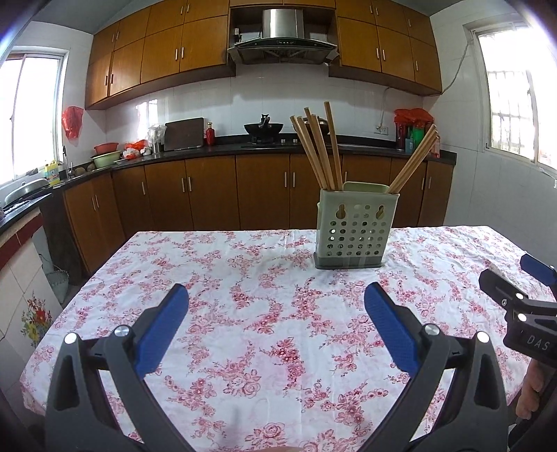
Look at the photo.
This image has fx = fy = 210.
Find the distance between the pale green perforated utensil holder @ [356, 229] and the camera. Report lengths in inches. Estimated at 13.3in.
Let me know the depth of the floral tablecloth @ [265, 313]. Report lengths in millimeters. That's 276mm.
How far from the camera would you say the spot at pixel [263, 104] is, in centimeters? 176.1cm or so.
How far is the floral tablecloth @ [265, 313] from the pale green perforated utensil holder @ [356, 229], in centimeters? The distance is about 19.6cm.
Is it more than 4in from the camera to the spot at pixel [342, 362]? Yes.
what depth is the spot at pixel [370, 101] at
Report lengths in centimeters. 173.3cm, roughly.
